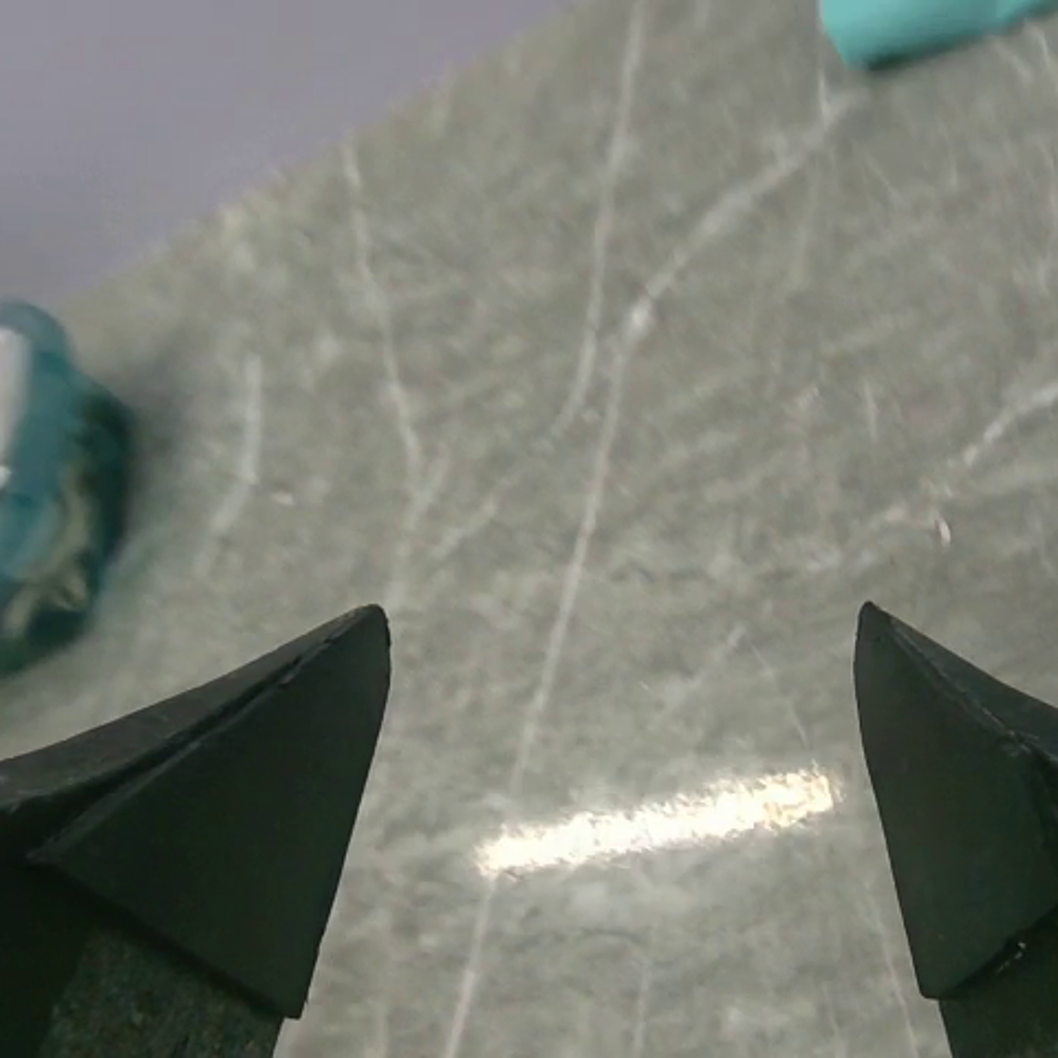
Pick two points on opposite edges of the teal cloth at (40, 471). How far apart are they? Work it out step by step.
Physical span ≈ 21.9 cm
Edges: (10, 672), (63, 328)
Apparent span = √((63 - 10)² + (672 - 328)²) = 348 px
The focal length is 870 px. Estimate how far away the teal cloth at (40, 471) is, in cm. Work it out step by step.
Depth = focal length × physical span / apparent span = 870 × 21.9 / 348 = 54.8 cm
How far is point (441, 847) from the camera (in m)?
0.364
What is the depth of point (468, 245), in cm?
50.4
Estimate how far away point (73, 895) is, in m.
0.069
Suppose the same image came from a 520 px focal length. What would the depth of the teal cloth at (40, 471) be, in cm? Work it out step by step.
Depth = focal length × physical span / apparent span = 520 × 21.9 / 348 = 32.7 cm
